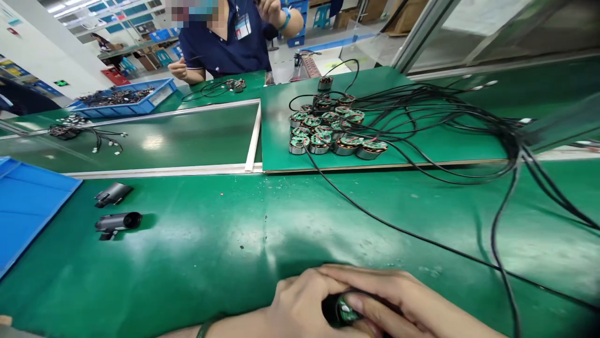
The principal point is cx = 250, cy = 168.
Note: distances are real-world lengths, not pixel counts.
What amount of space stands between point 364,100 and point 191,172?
54.4 cm

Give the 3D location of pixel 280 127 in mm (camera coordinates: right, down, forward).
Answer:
(87, -158, 426)

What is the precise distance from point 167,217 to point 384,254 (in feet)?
1.41

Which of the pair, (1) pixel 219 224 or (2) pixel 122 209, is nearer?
(1) pixel 219 224

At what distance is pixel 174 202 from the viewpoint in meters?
0.38

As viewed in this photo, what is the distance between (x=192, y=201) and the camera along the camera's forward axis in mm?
365

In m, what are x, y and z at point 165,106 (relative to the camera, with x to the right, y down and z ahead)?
(-0.492, -0.473, 0.847)

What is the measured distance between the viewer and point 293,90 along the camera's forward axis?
0.60 metres

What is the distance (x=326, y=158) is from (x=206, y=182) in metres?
0.30

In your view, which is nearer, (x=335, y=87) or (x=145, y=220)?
(x=145, y=220)

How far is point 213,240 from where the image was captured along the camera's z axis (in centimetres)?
29.2

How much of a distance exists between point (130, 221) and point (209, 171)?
0.24 meters

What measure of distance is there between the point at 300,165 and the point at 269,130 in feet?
0.61

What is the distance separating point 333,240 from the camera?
0.25 metres

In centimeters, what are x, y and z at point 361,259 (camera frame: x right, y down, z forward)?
(17.4, 19.0, 22.9)

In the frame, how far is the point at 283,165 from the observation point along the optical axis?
32.0 centimetres

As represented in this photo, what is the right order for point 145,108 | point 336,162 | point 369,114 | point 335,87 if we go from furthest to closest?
point 145,108 → point 335,87 → point 369,114 → point 336,162

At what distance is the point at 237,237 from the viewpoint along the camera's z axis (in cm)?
28.8

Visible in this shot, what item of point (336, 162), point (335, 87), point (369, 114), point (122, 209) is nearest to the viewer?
point (336, 162)

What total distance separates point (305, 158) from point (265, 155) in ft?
0.29

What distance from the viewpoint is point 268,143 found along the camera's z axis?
38.8 cm

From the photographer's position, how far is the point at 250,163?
1.257 feet

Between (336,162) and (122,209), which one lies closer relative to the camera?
(336,162)
